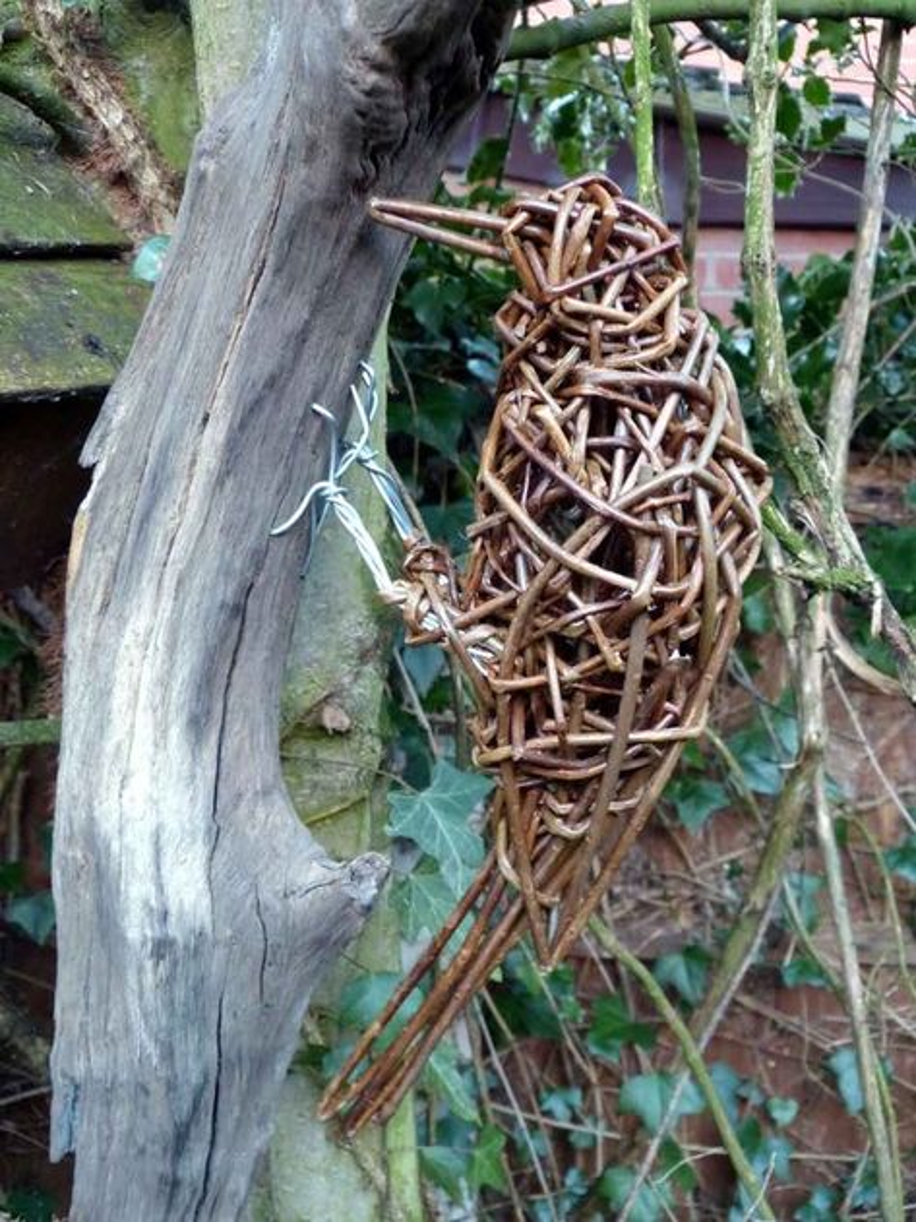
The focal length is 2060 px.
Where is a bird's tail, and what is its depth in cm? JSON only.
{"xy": [436, 1008], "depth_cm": 78.3}
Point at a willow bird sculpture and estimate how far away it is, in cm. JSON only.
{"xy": [570, 585], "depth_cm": 67.9}
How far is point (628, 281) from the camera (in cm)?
69.8
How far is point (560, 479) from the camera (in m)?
0.674
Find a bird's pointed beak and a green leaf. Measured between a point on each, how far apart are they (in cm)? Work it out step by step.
Bird's pointed beak: pixel (442, 225), depth ≈ 75.0 cm
Green leaf: pixel (444, 822), depth ≈ 97.1 cm
Offset across the image ≈ 24.0 cm
Depth offset = 97.1 - 75.0 = 22.1 cm
Straight-line distance = √(offset across the image² + depth offset²) = √(24.0² + 22.1²) = 32.6 cm
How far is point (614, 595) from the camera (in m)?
0.679
